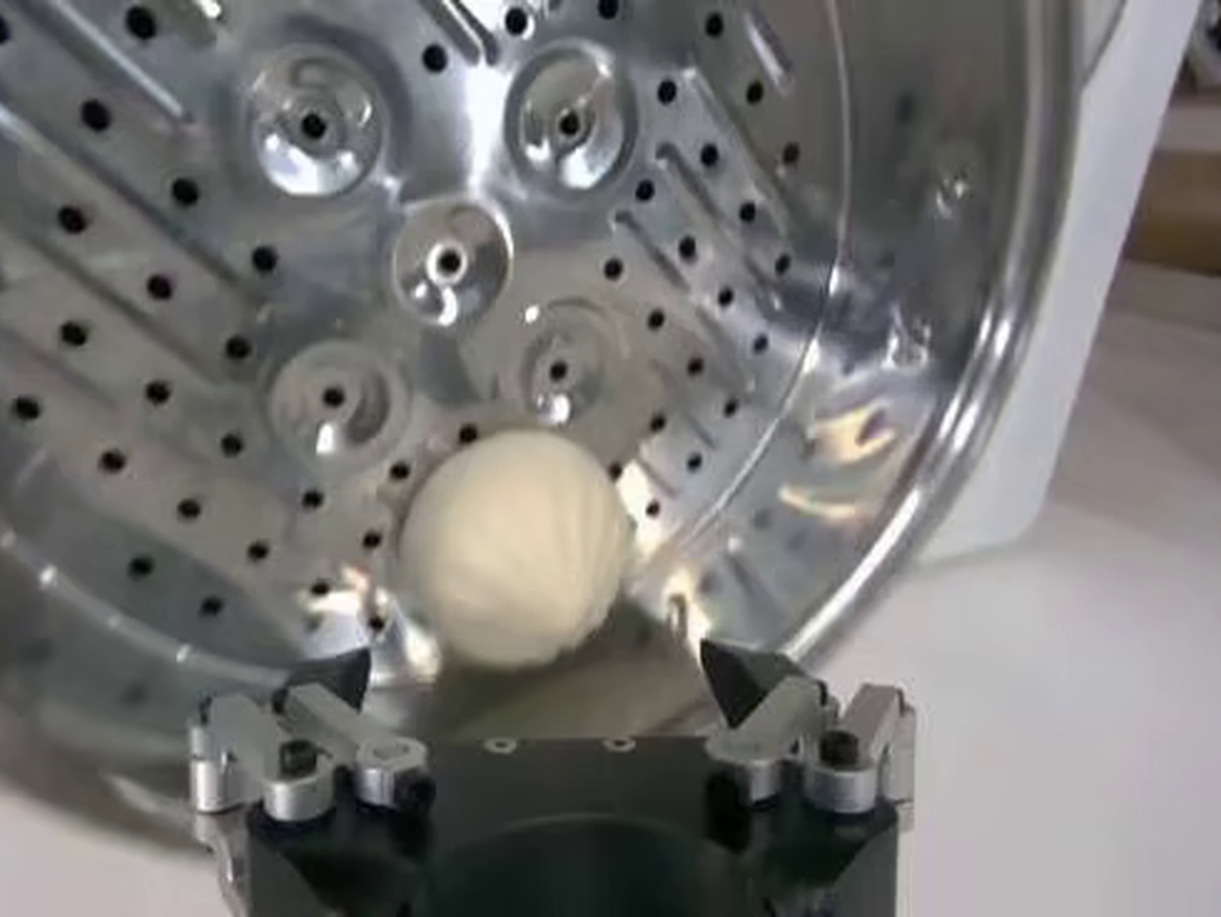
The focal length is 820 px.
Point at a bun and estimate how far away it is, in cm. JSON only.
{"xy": [514, 546], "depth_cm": 22.5}
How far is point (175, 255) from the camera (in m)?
0.203
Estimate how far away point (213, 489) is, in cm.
22.9
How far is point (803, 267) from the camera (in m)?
0.283
